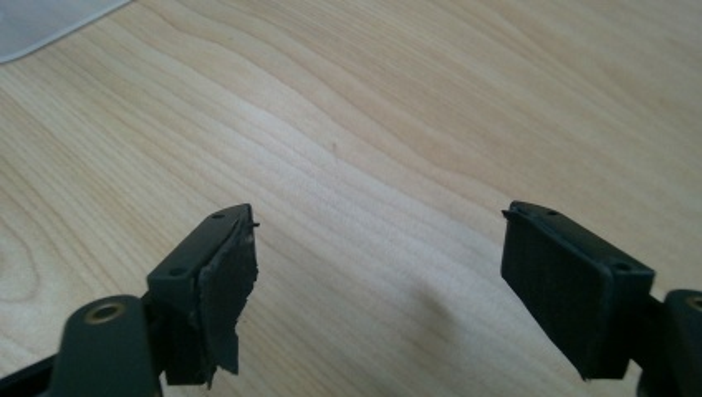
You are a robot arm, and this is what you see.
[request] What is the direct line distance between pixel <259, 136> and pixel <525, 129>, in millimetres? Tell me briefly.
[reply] About 118mm.
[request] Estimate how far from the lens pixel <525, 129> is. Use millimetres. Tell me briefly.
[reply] The depth is 164mm.
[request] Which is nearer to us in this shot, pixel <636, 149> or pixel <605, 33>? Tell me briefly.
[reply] Closer: pixel <636, 149>
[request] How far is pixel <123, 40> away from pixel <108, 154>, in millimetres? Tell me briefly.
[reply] It's about 61mm.
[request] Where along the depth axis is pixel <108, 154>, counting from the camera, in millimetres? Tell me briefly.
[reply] It's roughly 135mm from the lens.
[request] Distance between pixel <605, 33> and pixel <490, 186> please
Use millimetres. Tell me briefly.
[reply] Just about 135mm.
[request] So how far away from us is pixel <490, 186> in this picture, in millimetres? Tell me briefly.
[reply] The depth is 148mm.
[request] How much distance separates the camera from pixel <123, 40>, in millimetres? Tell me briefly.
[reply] I'd estimate 161mm.
